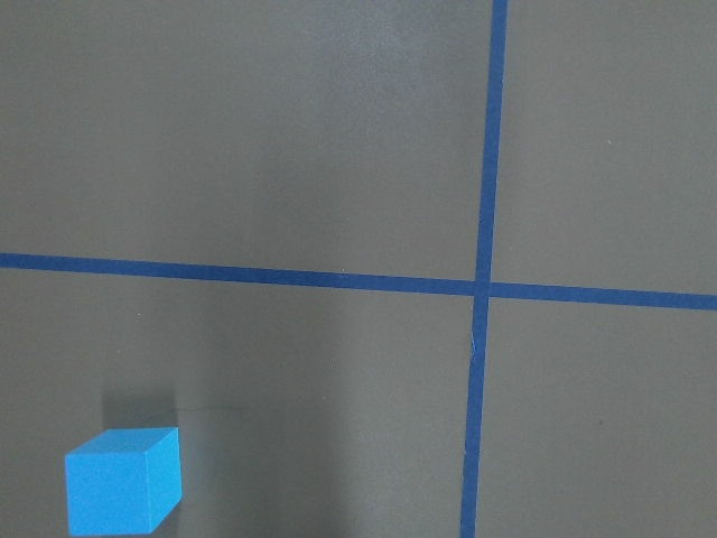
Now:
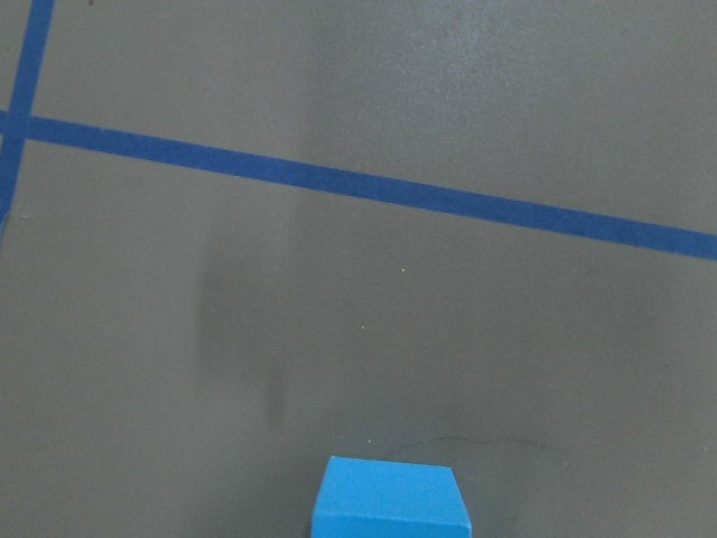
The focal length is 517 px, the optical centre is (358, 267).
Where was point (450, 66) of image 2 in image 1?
[152, 187]
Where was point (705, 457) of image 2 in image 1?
[327, 401]
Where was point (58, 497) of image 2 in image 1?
out of view
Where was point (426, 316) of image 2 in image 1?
[154, 338]
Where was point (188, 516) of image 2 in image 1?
[29, 475]
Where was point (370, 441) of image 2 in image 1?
[130, 416]
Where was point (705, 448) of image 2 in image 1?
[326, 396]
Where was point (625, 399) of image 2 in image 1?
[276, 373]
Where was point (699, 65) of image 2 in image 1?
[298, 169]
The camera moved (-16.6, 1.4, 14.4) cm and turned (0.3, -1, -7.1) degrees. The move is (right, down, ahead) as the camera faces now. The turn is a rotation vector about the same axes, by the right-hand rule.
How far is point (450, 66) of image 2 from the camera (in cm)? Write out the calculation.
In image 1: (152, 187)
Lens distortion: small
Corrected for the turn = (152, 187) rotated by (-0.3, 1, 7.1) degrees = (174, 166)
Shift in x = 174 − 450 = -276 px
Pixels from centre = 174 − 358 = -184 px
Depth = (focal length × move right − pixels from centre × move ahead) / shift = (517 × (-16.6) − (-184) × 14.4) / (-276) = (-8582.2 − (-2649.6)) / (-276) = -5932.6 / (-276) = 21.5 cm
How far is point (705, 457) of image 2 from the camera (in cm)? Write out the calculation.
In image 1: (327, 401)
Lens distortion: small
Corrected for the turn = (327, 401) rotated by (-0.3, 1, 7.1) degrees = (320, 399)
Shift in x = 320 − 705 = -385 px
Pixels from centre = 320 − 358 = -38 px
Depth = (focal length × move right − pixels from centre × move ahead) / shift = (517 × (-16.6) − (-38) × 14.4) / (-385) = (-8582.2 − (-547.2)) / (-385) = -8035 / (-385) = 20.9 cm
